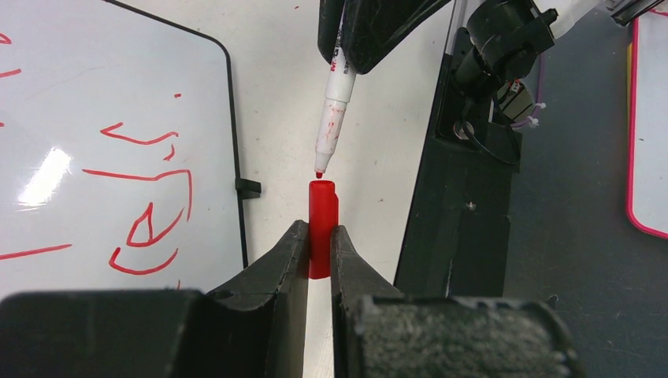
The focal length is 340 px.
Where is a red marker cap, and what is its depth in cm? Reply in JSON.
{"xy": [321, 209], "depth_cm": 14.0}
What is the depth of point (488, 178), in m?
0.456
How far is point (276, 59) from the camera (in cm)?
46.1
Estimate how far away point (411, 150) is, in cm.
45.3
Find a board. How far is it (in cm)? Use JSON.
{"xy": [94, 78], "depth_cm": 31.1}
